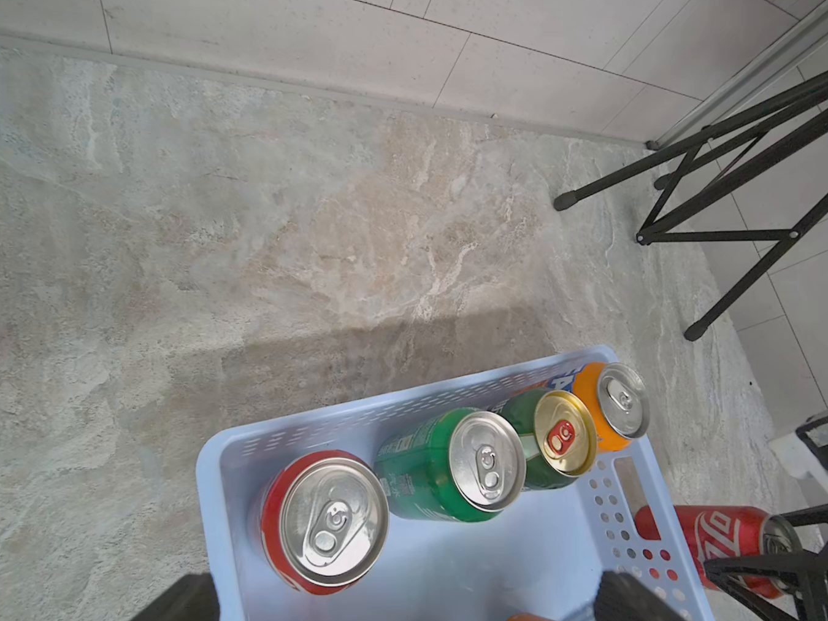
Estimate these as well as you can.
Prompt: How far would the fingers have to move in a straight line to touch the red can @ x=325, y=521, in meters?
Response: 0.104 m.

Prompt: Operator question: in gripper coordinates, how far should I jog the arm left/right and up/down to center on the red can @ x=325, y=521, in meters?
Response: 0.038 m to the left, 0.062 m down.

